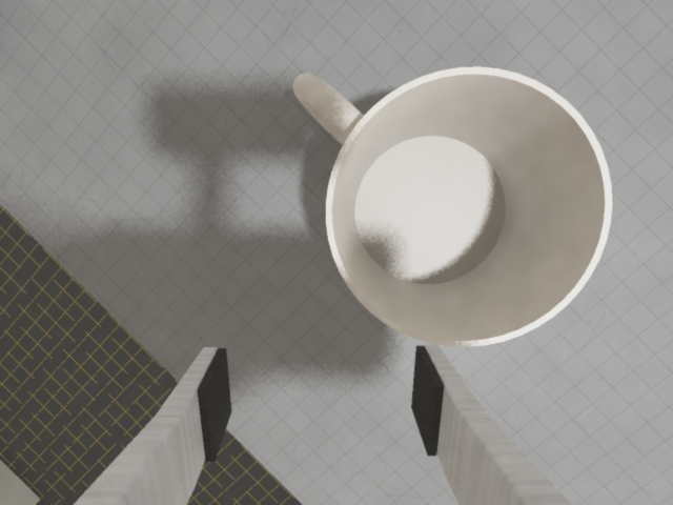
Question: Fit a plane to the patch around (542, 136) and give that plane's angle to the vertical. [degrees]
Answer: about 2°

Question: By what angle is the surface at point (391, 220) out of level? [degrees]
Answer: about 0°

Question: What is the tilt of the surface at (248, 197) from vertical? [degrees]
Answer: about 90°

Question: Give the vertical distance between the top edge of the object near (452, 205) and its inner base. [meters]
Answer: about 0.080 metres

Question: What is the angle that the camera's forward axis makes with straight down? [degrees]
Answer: about 9°

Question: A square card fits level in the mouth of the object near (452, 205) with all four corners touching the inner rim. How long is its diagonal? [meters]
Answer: about 0.092 metres

